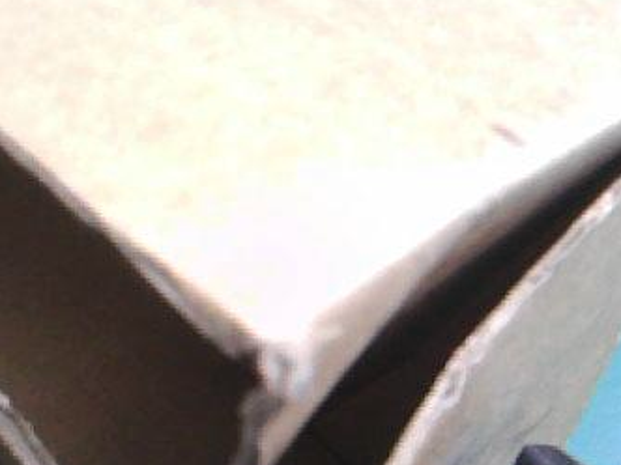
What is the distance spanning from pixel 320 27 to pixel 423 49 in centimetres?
1.5

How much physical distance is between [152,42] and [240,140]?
0.03 m

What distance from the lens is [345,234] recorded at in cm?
9.9

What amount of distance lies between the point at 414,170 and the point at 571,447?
0.722 feet

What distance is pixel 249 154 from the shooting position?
0.11 metres

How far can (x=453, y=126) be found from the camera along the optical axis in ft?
0.38

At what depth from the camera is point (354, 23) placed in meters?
0.14

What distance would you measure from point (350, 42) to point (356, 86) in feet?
0.04

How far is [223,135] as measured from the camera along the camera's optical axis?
0.11 metres

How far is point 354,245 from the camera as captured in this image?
0.321 feet

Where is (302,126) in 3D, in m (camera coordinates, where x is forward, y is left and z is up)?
(0.113, 0.001, 0.013)

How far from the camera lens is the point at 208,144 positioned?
0.11 m

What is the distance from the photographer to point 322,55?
0.416 ft

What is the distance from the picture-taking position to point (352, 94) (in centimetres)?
12.0

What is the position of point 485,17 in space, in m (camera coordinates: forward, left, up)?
(0.140, -0.025, 0.031)

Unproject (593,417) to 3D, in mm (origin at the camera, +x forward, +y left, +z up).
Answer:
(311, -92, -61)
